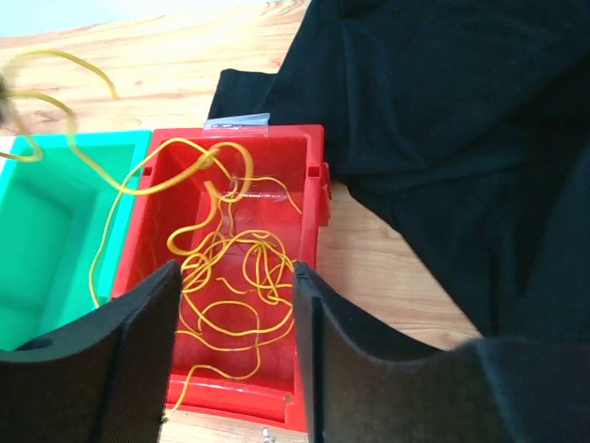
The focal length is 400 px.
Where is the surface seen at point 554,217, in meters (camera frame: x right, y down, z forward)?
(0.133, -0.002, 0.220)

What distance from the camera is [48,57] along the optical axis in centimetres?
44.7

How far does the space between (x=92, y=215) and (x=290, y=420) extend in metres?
0.245

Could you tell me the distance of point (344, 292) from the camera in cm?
29.2

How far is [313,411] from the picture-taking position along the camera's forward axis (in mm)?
100

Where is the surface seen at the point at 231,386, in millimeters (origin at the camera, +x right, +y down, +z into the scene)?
(-38, 98, 236)

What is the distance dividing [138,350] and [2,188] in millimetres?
272

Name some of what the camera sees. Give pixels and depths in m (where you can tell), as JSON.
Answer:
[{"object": "red bin", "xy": [315, 198], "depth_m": 0.237}, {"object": "yellow cables", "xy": [214, 248]}]

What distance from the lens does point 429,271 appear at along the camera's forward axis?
0.289 metres

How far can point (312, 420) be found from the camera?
10.3 cm

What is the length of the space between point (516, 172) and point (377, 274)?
118mm

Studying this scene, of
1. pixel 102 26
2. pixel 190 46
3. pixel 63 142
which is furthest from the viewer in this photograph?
pixel 102 26

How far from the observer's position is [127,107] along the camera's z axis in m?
0.395

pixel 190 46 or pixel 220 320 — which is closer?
pixel 220 320

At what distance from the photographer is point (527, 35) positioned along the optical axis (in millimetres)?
196

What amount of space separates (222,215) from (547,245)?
0.217 m

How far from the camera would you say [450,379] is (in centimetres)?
4.1

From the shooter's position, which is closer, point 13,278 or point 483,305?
point 483,305
